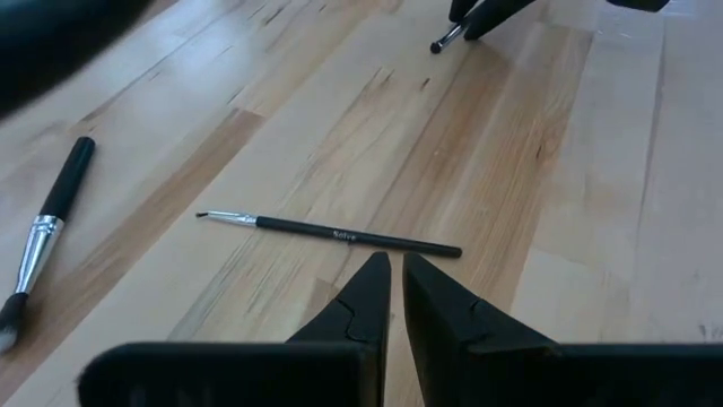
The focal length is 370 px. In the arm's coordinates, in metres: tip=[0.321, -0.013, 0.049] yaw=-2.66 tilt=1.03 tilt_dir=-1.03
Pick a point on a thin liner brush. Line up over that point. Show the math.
Thin liner brush: pixel (340, 233)
Spot straight below the gripper: (401, 338)
Error right in the image ≈ -0.028 m
Error up in the image ≈ 0.053 m
Image right, in the arm's axes = (cos(yaw), sin(yaw)) = (cos(-2.66), sin(-2.66)) = (-0.886, -0.463)
Image up, in the arm's axes = (-sin(yaw), cos(yaw)) = (0.463, -0.886)
Move = error right × image right + error up × image up = -0.028 × (-0.886, -0.463) + 0.053 × (0.463, -0.886) = (0.049, -0.034) m
New position = tip + move = (0.321, -0.013) + (0.049, -0.034) = (0.370, -0.047) m
Length of the move = √(0.049² + (-0.034)²) = 0.060 m
Lined up before the move (within 0.02 m)? 0.060 ≥ 0.02, so no
